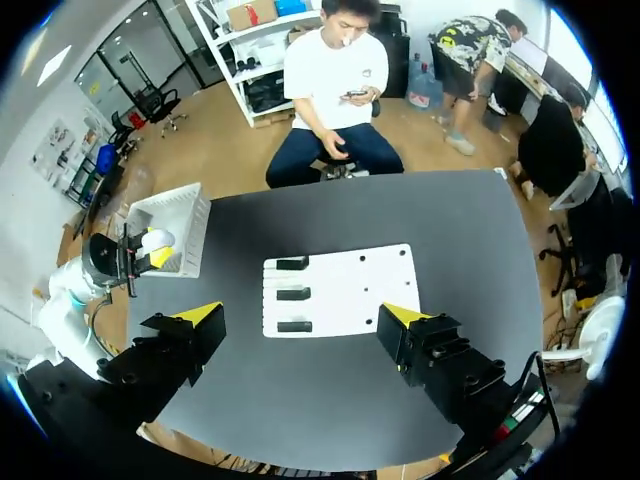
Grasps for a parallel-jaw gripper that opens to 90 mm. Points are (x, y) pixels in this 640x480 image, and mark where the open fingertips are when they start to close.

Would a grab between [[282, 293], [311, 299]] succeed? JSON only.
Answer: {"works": false, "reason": "too_narrow"}

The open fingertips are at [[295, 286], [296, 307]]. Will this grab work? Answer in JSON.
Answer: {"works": true}

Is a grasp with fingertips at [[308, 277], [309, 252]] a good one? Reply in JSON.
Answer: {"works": true}

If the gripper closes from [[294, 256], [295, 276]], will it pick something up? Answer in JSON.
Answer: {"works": true}

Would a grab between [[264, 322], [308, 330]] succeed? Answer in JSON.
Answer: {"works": false, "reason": "finger_hits_object"}

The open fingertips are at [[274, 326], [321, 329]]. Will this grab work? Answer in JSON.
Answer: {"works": true}

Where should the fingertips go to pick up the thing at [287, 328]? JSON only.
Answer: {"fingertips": [[297, 316], [297, 337]]}

